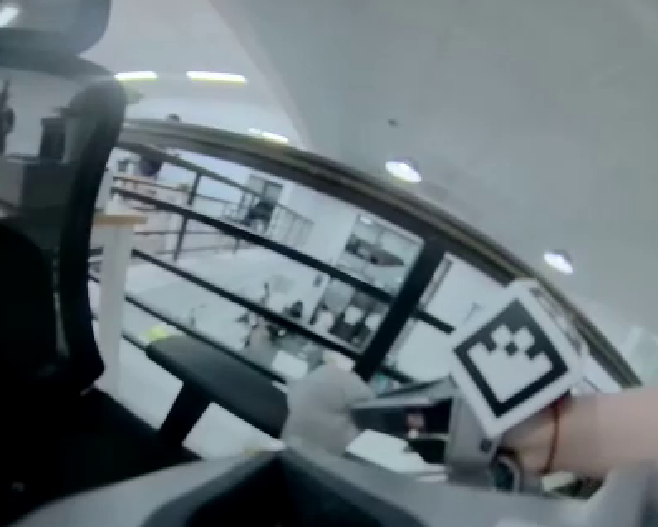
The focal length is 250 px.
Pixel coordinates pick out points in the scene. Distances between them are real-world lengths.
Input: Checking: how far is the spot at (x=469, y=149) from the spot at (x=133, y=343)?
Output: about 458.4 centimeters
Input: What's the depth to the spot at (x=90, y=310)?
Output: about 27.1 centimeters
Input: Quick one: the spot at (x=131, y=279) nearer the lens than the spot at (x=252, y=151)? (Y/N)
Output: N
